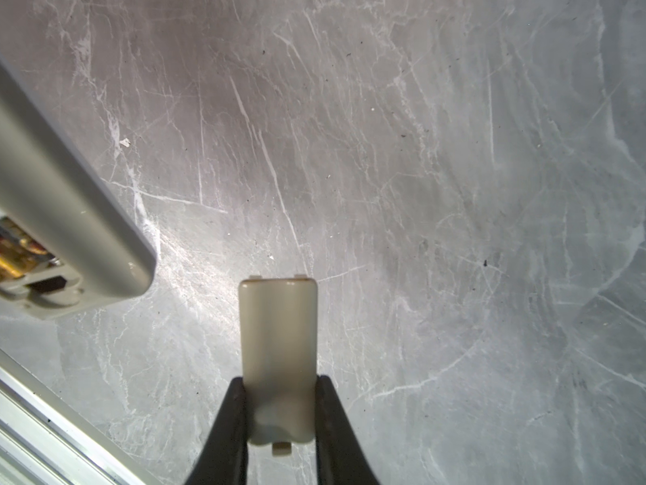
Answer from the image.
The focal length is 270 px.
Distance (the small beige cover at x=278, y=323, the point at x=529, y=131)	217 mm
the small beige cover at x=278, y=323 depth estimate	82 mm
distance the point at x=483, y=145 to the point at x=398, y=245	85 mm
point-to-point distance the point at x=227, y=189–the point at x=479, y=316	204 mm
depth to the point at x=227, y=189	194 mm
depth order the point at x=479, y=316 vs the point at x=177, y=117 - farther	The point at x=479, y=316
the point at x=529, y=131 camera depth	204 mm
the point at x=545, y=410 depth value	229 mm
